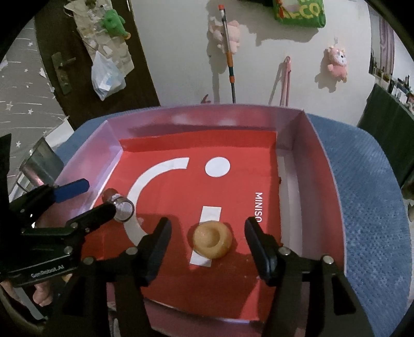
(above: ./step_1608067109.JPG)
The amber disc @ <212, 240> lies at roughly 5.2 inches from the camera.
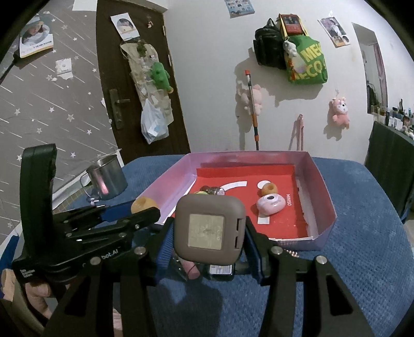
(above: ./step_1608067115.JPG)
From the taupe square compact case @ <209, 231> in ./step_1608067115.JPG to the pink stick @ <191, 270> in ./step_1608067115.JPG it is 5.1 inches.
